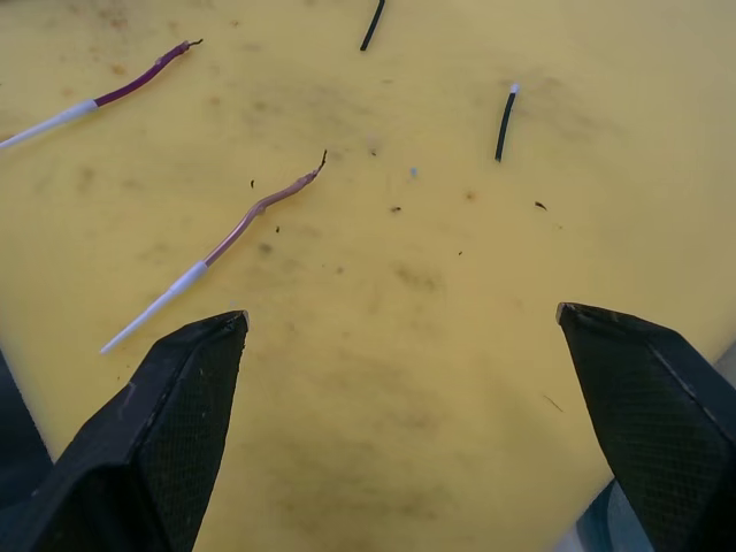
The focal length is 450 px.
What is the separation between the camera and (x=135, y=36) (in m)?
0.20

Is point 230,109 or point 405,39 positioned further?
point 405,39

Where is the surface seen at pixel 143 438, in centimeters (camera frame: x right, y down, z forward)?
(-3.0, 2.2, 5.9)

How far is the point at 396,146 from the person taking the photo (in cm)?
20.2

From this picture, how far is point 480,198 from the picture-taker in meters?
0.20

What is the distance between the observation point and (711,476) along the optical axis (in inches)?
2.37

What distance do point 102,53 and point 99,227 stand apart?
9.0 cm

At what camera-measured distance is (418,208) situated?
19.0 cm

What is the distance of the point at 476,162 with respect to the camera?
207 mm

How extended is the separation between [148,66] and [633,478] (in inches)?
8.95

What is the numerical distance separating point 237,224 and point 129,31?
0.12 metres

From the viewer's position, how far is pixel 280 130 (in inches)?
7.68

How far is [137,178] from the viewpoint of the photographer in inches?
6.85

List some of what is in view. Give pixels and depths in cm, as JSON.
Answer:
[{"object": "candles", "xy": [97, 101], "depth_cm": 18.4}]

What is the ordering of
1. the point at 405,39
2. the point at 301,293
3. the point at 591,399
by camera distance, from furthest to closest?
the point at 405,39
the point at 301,293
the point at 591,399

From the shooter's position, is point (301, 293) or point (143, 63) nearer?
point (301, 293)

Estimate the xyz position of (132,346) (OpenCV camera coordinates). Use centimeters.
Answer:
(-7.8, 2.5, 14.7)

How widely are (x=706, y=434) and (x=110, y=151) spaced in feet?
0.66
